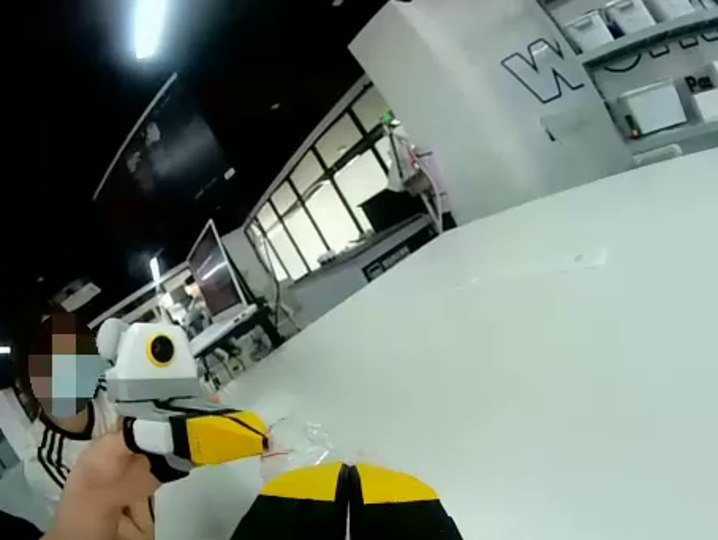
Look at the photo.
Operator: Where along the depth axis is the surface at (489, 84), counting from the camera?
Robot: around 2.27 m
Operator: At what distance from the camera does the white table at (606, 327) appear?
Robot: around 0.24 m
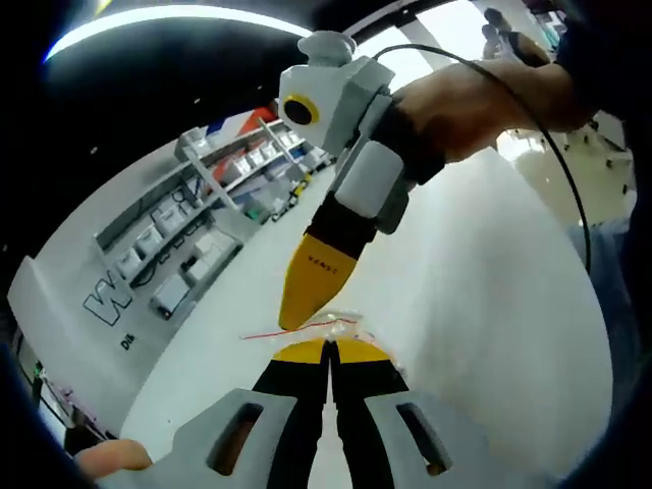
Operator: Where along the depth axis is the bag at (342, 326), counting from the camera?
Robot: around 0.24 m
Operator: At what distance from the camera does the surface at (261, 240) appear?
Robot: around 1.00 m
